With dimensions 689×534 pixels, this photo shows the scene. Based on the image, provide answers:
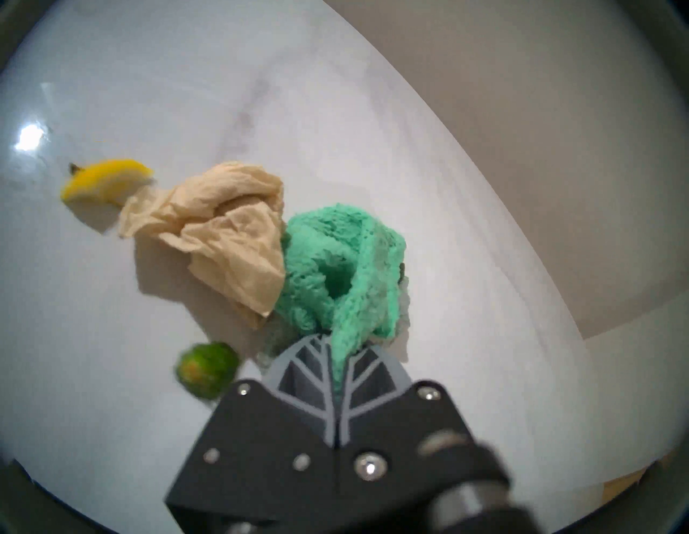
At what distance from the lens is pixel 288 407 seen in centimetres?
6.3

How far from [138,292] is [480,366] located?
24.0 centimetres

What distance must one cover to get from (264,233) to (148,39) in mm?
191

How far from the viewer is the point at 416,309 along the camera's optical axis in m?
0.188

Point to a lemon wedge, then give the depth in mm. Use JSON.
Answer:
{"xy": [105, 180], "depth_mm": 85}

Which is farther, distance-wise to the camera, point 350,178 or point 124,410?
point 350,178

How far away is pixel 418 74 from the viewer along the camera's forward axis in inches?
25.98

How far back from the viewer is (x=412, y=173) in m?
0.300

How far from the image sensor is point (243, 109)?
16.9 cm

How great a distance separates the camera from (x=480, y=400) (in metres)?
0.188

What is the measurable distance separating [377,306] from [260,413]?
0.205 ft

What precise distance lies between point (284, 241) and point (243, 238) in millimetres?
22

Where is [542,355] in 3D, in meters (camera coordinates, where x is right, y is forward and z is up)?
(0.280, 0.324, -0.129)

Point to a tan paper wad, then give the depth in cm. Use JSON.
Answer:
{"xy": [216, 231], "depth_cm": 8.6}

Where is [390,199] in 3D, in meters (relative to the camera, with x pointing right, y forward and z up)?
(0.045, 0.237, 0.059)

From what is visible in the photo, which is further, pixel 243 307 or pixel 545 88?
pixel 545 88

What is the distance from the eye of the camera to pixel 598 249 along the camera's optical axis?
0.683m

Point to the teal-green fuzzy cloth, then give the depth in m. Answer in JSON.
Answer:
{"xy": [335, 267], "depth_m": 0.107}

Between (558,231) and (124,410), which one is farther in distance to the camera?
(558,231)

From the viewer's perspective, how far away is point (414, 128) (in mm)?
392
